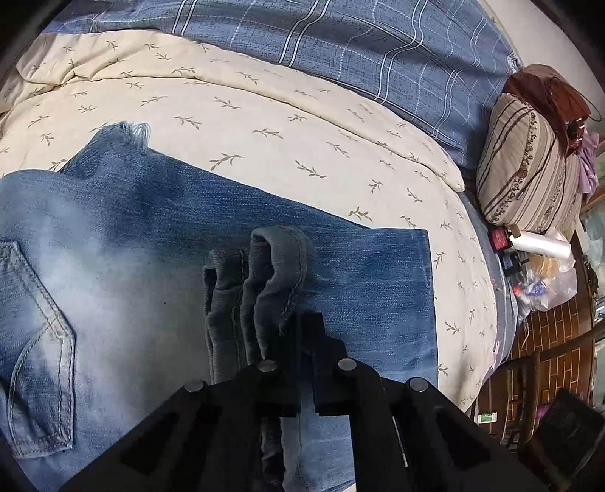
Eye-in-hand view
The surface at (435, 132) lies at a distance from the cream quilt at (235, 114) of about 399 mm.
The surface at (433, 168) lies at a distance from the surface at (258, 133) of about 275 mm.
The surface at (407, 374) lies at a distance from the surface at (397, 139) of about 294 mm.
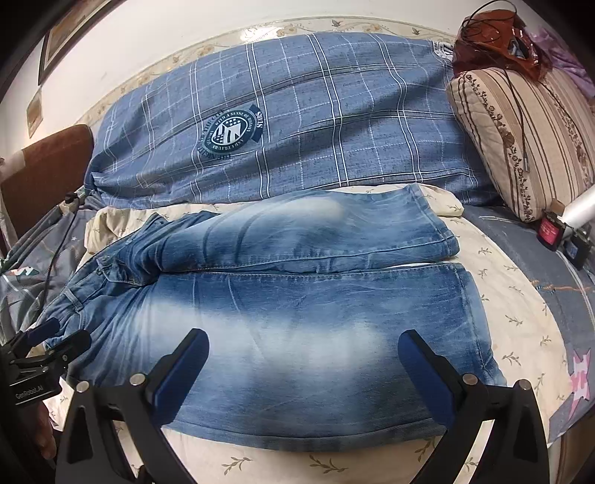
The surface at (134, 177) lies at a distance from the surface at (214, 399) of about 546 mm.
The surface at (288, 130) lies at a distance from the surface at (169, 225) of about 297 mm.
The surface at (322, 445) lies at a distance from the surface at (460, 283) of about 187 mm.
